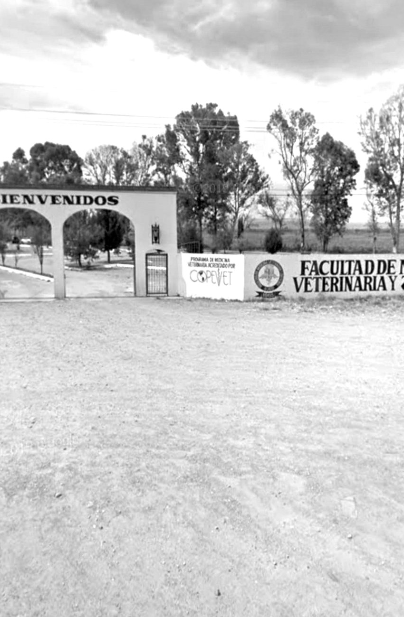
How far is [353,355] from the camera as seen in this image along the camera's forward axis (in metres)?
9.01

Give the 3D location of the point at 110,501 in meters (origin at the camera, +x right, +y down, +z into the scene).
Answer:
(-0.79, 1.65, 3.87)

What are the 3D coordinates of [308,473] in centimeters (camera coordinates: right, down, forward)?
(103, 160, 428)

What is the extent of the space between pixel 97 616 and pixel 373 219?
41464 mm

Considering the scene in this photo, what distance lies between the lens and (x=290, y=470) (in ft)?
14.2

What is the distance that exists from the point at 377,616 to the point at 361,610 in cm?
9

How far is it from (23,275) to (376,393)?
2729 cm

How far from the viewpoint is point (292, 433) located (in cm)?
518

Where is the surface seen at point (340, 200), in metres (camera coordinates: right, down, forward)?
(13.06, -10.20, 40.89)

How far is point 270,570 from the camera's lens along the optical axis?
3.07 meters

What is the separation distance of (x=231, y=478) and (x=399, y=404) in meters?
3.11

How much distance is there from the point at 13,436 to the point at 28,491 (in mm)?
1257

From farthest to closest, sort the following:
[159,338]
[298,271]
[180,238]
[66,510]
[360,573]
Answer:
[180,238], [298,271], [159,338], [66,510], [360,573]

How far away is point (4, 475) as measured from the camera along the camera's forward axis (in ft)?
14.1

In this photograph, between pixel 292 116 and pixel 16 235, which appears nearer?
pixel 292 116

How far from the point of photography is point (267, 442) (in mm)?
4959

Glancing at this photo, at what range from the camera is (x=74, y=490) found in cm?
404

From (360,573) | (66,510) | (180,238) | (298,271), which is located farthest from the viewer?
(180,238)

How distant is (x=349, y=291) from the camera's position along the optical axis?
59.5 feet

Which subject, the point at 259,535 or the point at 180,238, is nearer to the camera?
the point at 259,535

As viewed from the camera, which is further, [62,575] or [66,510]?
[66,510]

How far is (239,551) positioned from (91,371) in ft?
16.5

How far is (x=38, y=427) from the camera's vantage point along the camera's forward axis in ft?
17.7
